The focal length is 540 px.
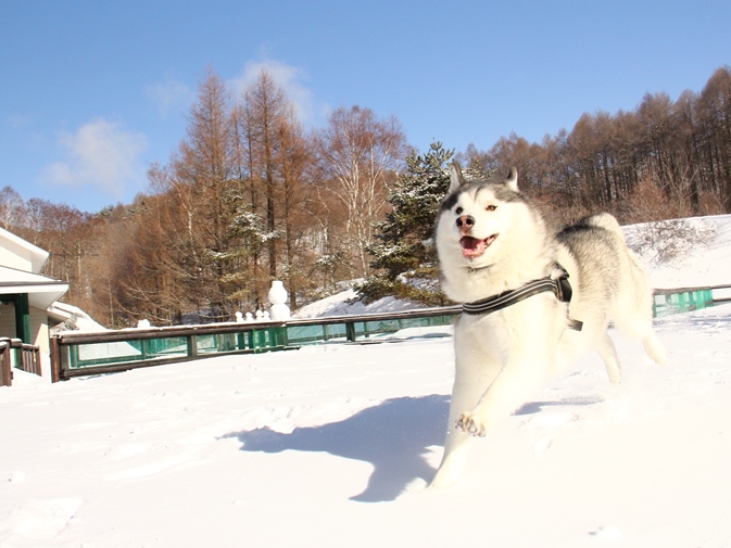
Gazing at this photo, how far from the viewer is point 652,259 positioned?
3450cm

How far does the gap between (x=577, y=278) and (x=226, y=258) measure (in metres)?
27.9

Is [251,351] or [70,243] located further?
[70,243]

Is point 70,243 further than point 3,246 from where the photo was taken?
Yes

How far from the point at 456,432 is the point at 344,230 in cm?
3228

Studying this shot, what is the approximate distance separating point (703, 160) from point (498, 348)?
64.2 m

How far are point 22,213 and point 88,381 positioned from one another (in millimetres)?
44048

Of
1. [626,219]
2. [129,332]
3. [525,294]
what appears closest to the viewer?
[525,294]

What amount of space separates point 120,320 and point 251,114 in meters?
17.2

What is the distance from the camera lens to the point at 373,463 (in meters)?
3.07

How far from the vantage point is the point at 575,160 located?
6319 cm

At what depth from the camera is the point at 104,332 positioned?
39.1ft

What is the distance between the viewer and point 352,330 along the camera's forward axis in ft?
48.8

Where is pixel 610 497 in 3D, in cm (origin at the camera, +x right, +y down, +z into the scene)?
(101, 92, 227)

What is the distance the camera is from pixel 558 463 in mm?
2707

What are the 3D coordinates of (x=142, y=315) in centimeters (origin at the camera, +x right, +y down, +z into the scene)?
(-1379, 255, 3276)

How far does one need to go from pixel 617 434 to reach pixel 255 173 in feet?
103

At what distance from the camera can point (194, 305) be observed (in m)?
31.8

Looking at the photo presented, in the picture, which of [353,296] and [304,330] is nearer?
[304,330]

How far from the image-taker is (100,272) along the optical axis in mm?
45611

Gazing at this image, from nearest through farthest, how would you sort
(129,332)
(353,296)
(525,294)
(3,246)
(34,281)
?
(525,294) → (129,332) → (34,281) → (3,246) → (353,296)

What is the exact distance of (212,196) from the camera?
101ft

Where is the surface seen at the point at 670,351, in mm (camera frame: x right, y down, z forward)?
(3473, 879, 6288)
